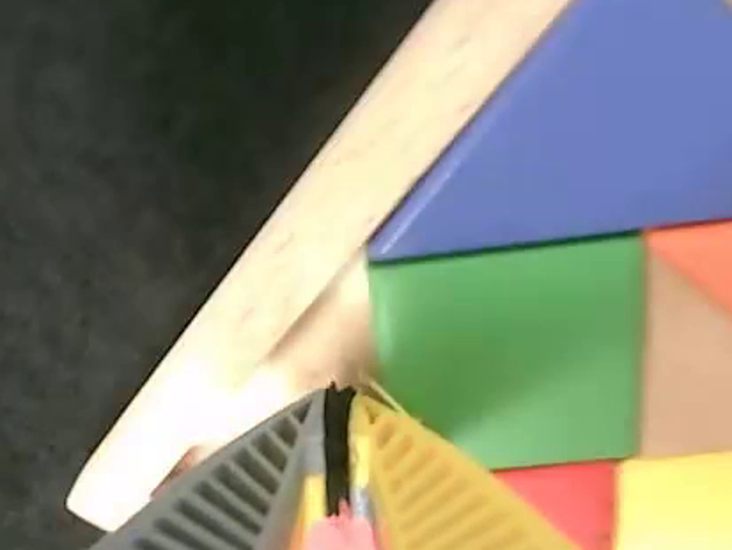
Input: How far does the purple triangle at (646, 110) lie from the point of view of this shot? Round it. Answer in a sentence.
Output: Its depth is about 4 in.
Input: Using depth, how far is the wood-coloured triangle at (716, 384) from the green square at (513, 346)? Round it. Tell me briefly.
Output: 1 in or so.
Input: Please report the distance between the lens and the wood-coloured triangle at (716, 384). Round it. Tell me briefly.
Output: Looks like 4 in.
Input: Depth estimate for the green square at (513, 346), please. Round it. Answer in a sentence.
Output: It's roughly 4 in from the lens.
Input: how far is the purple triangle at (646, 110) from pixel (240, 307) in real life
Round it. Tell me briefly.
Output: Roughly 2 in in a straight line.
